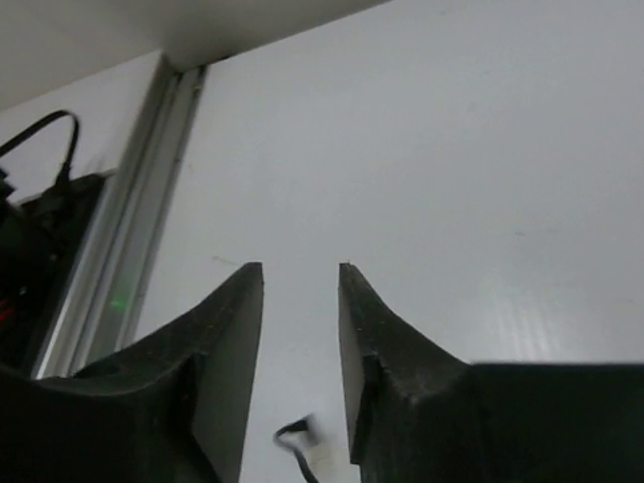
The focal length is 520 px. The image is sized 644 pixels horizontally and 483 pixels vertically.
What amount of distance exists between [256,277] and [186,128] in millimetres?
399

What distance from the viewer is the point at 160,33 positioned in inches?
22.58

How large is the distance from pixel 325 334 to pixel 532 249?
0.401 feet

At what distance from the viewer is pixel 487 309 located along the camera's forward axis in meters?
0.27

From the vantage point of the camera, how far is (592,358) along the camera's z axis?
0.779 ft

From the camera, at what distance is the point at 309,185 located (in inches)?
14.74

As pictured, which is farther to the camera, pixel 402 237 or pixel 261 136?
pixel 261 136

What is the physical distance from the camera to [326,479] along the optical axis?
253mm

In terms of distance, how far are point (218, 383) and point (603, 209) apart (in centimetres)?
25.4

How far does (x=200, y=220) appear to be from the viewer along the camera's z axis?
0.40 meters

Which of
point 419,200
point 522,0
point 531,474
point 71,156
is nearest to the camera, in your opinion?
point 531,474

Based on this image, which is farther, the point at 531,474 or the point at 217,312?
the point at 217,312

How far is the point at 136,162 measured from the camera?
49.8 cm

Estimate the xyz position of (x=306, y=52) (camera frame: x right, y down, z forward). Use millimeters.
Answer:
(-15, -178, 481)

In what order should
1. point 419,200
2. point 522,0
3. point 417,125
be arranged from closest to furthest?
point 419,200 < point 417,125 < point 522,0

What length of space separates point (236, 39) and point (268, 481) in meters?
0.47

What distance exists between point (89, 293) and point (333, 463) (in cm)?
24.7

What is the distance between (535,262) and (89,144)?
1.459ft

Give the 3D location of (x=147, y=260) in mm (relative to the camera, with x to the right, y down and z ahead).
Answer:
(-135, 14, 402)

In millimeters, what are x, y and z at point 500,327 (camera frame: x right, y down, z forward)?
(89, 43, 262)

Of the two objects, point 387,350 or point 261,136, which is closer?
point 387,350

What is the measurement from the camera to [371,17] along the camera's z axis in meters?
0.47

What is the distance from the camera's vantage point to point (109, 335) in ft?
1.23
